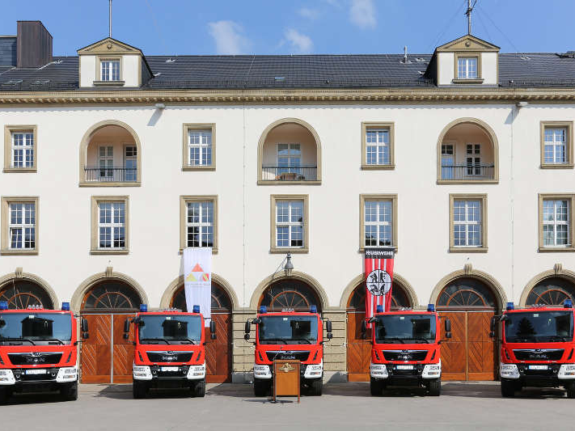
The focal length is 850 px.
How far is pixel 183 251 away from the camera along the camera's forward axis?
3074 cm

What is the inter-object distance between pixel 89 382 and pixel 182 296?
177 inches

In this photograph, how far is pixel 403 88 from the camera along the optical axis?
31.3 m

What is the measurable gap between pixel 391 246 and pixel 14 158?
563 inches

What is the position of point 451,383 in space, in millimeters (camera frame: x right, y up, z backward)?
(5699, -5841, -29712)

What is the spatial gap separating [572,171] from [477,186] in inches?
137

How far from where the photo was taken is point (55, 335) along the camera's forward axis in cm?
2347

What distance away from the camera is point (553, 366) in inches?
938

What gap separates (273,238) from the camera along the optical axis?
30.9 m

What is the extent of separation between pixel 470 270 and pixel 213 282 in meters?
9.24

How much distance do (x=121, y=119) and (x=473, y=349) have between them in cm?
1537

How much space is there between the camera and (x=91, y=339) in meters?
30.8

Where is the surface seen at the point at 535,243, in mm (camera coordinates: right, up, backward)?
(8947, -1020, -30885)

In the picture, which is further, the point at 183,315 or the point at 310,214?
the point at 310,214

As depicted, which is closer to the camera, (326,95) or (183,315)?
(183,315)

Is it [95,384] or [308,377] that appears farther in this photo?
[95,384]

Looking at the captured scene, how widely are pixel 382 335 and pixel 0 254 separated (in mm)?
14495

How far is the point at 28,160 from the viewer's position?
104 feet

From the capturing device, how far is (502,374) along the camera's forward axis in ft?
80.8

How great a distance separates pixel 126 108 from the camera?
3154cm

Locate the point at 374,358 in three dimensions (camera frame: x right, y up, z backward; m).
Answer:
(2.54, -4.21, -25.12)
